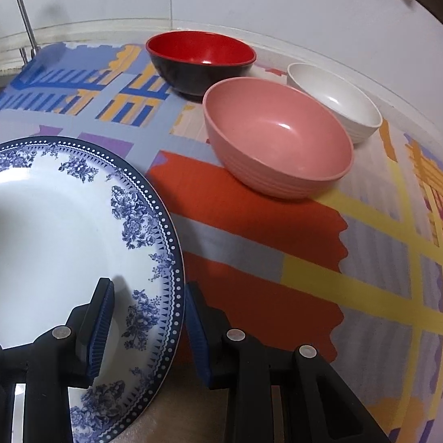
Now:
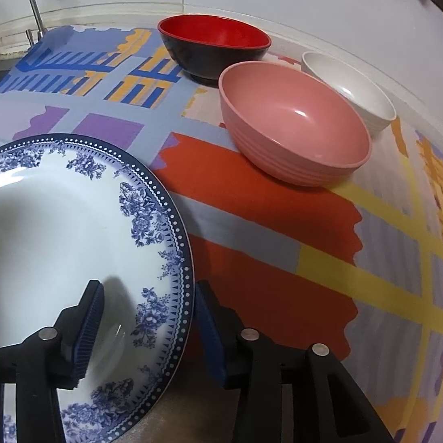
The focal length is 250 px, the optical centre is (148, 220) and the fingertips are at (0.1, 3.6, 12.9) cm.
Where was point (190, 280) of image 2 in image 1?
[181, 283]
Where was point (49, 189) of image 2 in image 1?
[42, 191]
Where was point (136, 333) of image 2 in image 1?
[128, 335]
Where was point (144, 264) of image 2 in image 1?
[135, 266]
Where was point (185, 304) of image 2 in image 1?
[176, 306]
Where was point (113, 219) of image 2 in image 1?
[105, 222]
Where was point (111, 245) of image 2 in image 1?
[102, 247]
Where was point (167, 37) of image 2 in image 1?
[154, 56]
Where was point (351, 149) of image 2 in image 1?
[333, 161]
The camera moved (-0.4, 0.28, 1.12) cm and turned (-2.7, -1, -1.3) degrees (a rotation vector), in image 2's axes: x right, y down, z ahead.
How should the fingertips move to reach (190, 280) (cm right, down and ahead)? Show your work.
Match in image 1: (181, 283)
Lens distortion: small
Without the rotation = (181, 283) rotated by (2.7, 1, 1.3) degrees = (184, 272)
Parallax in y = 272 - 280 = -8 px, too small to triangulate
Depth ≈ 11.7 cm
Right of the camera = (x - centre x) · depth / focal length = (190 - 148) · 11.7 / 250 = 2.0 cm
Down from the camera = (y - centre y) · depth / focal length = (280 - 220) · 11.7 / 250 = 2.8 cm
From the fingertips = (right, down, depth) - fingertips = (2.0, 2.8, 11.7) - (0.1, 3.6, 12.9) = (1.9, -0.8, -1.2) cm
Would the fingertips close on that exact spot? maybe
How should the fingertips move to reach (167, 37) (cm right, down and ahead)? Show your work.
Match in image 1: (154, 56)
Lens distortion: too large to triangulate
Depth ≈ 19.0 cm
Right of the camera ≈ 1.8 cm
Down from the camera ≈ -17.4 cm
From the fingertips = (right, down, depth) - fingertips = (1.8, -17.4, 19.0) - (0.1, 3.6, 12.9) = (1.7, -21.0, 6.1) cm
Would the fingertips close on that exact spot? no
